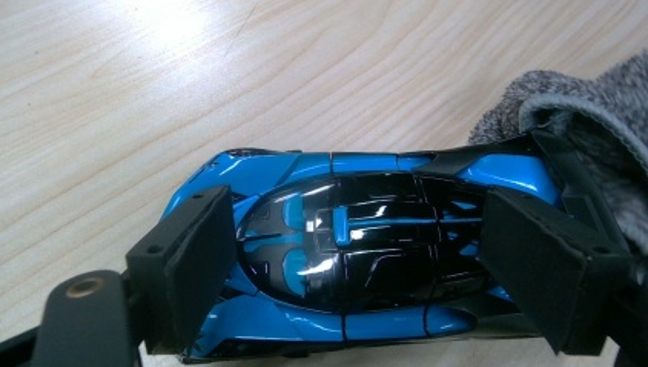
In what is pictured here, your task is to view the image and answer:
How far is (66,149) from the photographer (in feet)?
0.46

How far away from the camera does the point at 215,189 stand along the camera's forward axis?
0.09 meters

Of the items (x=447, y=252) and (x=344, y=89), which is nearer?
(x=447, y=252)

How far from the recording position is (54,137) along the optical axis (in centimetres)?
14.2

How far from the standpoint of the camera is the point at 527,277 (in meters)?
0.07

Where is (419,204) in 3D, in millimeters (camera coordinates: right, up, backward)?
(30, -7, -103)

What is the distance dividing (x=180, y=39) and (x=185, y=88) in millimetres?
34

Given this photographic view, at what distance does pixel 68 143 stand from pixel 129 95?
0.108 ft

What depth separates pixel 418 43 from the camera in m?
0.18

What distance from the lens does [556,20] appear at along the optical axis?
0.20 meters

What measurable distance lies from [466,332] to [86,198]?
0.14 meters

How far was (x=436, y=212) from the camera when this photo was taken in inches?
3.72

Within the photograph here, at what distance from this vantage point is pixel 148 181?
0.14m

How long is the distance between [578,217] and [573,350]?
4.8 centimetres

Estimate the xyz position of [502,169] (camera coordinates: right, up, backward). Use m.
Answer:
(0.055, 0.004, -0.103)

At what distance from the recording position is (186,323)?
0.216 feet

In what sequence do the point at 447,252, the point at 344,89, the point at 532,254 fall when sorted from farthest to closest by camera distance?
the point at 344,89 > the point at 447,252 > the point at 532,254

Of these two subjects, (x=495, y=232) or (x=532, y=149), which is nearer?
(x=495, y=232)

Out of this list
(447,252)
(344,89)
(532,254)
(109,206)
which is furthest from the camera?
(344,89)

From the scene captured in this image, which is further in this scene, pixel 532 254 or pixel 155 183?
pixel 155 183

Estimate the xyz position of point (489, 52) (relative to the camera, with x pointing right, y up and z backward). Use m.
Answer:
(0.093, 0.073, -0.186)

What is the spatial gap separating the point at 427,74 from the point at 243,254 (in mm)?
137

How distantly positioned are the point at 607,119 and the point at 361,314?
0.10 metres
